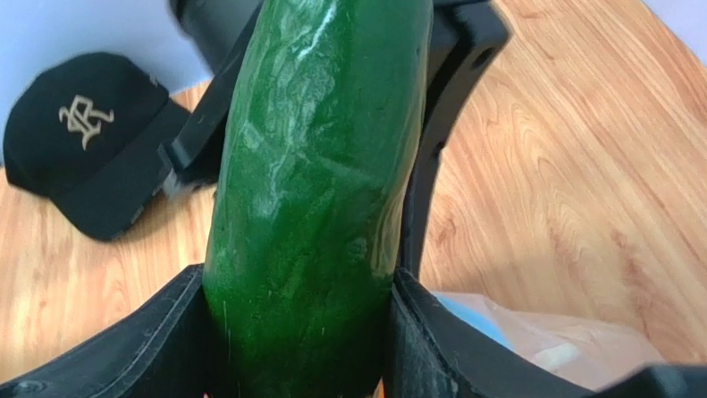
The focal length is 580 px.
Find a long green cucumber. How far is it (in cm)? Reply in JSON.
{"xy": [324, 119], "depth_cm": 10.0}
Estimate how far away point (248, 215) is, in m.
0.11
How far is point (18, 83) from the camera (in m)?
0.68
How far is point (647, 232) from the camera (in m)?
0.41
